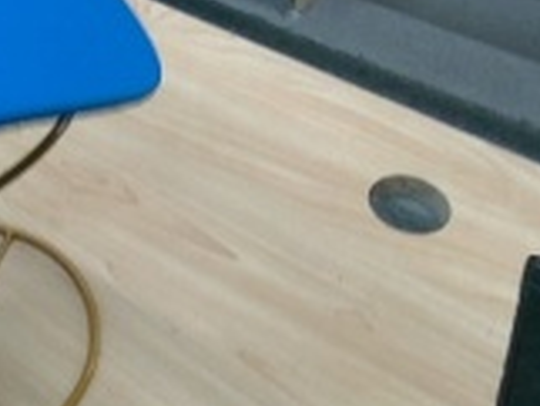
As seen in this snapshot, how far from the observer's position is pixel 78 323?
0.381 metres

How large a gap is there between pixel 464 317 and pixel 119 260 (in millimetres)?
192

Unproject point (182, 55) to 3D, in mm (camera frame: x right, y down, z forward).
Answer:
(-68, -112, 559)

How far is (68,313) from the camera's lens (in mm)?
385

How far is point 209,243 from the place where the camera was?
43.6cm

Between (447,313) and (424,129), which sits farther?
(424,129)

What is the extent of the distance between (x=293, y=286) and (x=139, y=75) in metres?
0.270

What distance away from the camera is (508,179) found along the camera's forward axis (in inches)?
20.18

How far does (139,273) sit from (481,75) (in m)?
1.332

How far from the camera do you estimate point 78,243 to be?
41.9 cm

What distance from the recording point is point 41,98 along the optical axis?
143 mm

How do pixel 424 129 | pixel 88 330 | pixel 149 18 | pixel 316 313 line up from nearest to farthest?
pixel 88 330
pixel 316 313
pixel 424 129
pixel 149 18

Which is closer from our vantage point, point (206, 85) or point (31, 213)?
point (31, 213)

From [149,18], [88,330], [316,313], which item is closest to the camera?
[88,330]

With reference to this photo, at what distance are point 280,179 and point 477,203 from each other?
0.122 metres

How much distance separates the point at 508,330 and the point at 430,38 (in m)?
1.339

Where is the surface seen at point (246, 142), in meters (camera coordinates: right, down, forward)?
(-0.018, -0.040, 0.500)

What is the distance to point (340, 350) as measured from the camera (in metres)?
0.401

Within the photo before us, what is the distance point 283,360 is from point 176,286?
0.072m

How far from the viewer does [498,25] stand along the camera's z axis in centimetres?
175.3

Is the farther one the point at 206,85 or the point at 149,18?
the point at 149,18

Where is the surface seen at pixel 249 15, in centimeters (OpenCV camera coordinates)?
(-5.2, -41.5, 166.5)

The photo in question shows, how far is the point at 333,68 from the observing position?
1.573m
